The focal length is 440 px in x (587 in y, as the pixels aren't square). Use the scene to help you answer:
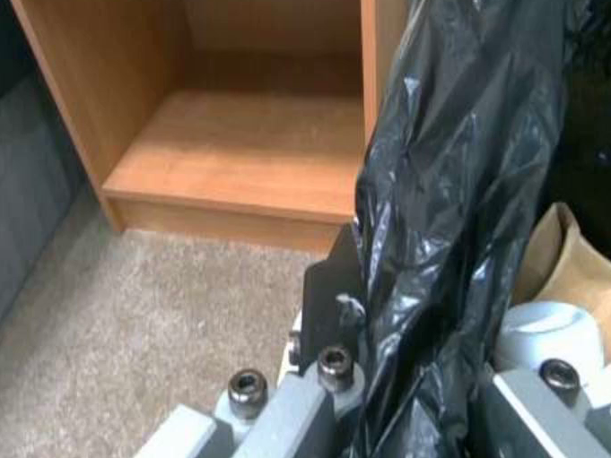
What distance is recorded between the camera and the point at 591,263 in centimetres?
24.2

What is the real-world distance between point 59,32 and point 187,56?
0.28m

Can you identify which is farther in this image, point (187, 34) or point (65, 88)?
point (187, 34)

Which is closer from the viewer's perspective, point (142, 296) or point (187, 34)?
point (142, 296)

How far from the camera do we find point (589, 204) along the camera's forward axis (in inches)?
9.88

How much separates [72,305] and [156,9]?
14.09 inches

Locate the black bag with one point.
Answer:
(458, 211)

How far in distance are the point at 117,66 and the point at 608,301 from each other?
0.61 metres

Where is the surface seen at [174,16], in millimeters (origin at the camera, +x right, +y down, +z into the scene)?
(-218, -265, 735)

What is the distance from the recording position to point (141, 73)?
2.169 ft

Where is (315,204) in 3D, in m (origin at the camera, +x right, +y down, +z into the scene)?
(0.012, -0.022, 0.538)

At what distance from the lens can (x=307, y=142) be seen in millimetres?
612

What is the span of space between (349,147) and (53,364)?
0.42 m

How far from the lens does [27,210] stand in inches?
23.75

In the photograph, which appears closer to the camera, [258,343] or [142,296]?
[258,343]

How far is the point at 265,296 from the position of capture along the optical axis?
553 millimetres

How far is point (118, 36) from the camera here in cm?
61.3

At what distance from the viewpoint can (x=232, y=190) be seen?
57.1cm
